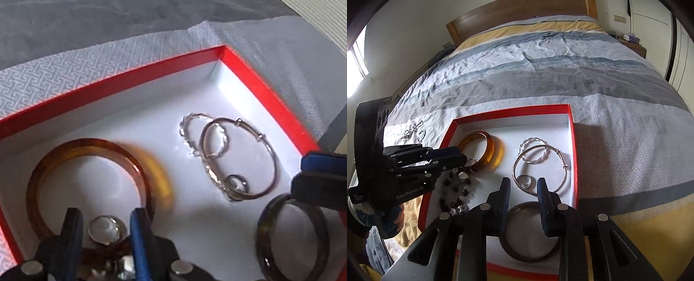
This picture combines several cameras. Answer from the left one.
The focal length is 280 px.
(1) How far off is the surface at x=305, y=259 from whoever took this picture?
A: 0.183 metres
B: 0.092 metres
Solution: A
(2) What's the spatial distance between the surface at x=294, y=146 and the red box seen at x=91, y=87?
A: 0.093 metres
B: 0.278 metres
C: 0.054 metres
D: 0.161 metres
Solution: D
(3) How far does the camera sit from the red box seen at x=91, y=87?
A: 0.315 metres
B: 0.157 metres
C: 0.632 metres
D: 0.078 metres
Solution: B
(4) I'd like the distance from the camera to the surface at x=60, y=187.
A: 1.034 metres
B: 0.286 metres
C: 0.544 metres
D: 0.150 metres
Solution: D
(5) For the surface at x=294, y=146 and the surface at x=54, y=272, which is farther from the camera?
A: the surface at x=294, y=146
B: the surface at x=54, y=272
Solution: A
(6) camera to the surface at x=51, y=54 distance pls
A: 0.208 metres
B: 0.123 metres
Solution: A
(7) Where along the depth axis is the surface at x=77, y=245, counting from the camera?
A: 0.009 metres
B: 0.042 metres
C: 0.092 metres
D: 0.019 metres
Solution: C
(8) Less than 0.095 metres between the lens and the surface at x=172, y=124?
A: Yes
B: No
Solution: B
